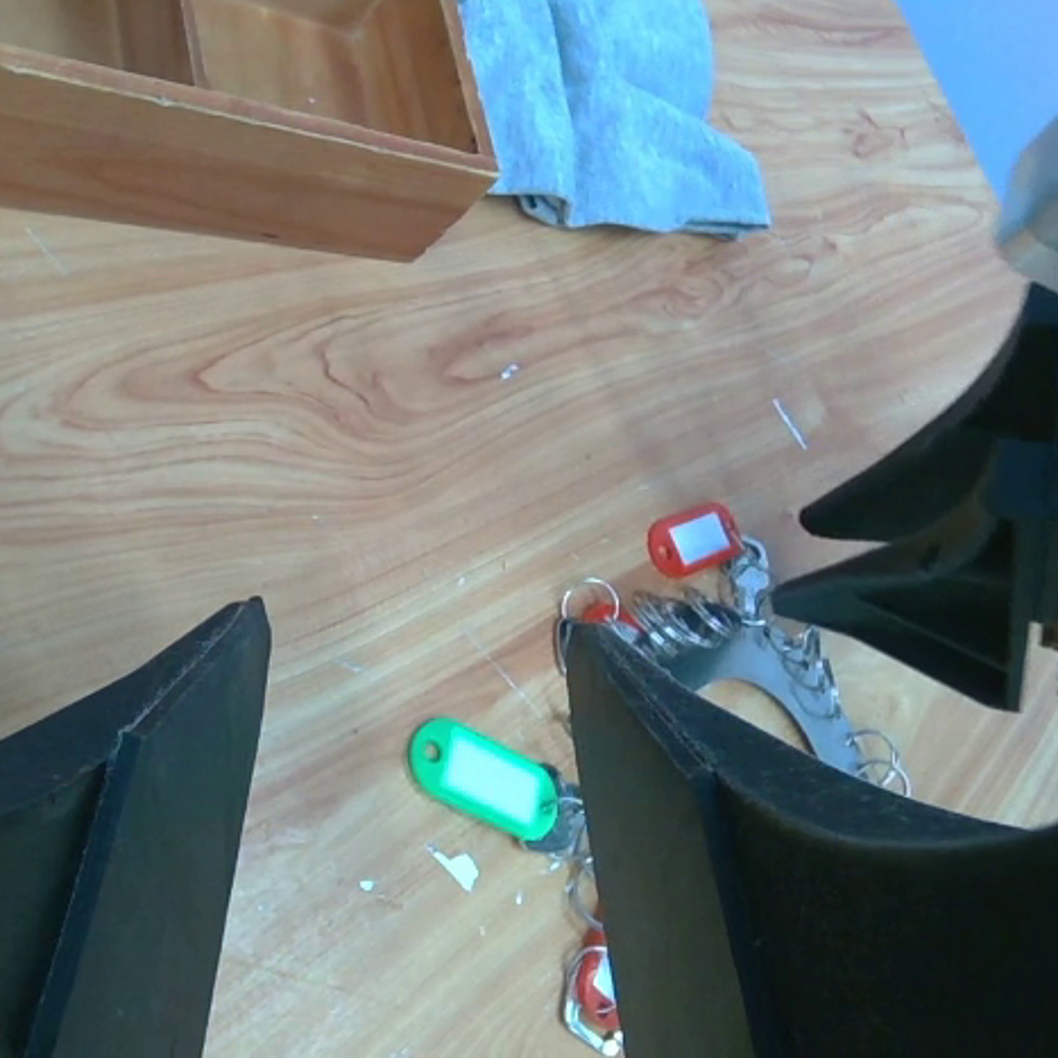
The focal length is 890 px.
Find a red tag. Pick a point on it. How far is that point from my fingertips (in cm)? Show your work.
Where the fingertips would meet: pixel (412, 633), depth ≈ 14.9 cm
Red tag: pixel (698, 538), depth ≈ 32.5 cm
Forward = object depth − fingertip depth = 32.5 − 14.9 = 17.6 cm
Right of the fingertips ≈ 10.4 cm
Down from the fingertips ≈ -1.3 cm
Total distance = √(forward² + right² + down²) = √(17.6² + 10.4² + (-1.3)²) = 20.5 cm
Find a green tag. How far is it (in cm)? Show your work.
Position in the image: (465, 769)
Edges: (467, 812), (502, 745)
Size in the image = √((502 − 467)² + (812 − 745)²) = 76 px
Real size ≈ 2.1 cm
Distance from the camera = focal length × real size / size in the image = 890 × 2.1 / 76 = 24.6 cm
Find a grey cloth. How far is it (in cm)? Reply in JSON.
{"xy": [592, 60], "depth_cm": 33.4}
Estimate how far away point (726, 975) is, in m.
0.071
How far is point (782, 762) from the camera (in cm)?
8.6
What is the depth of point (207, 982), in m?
0.113
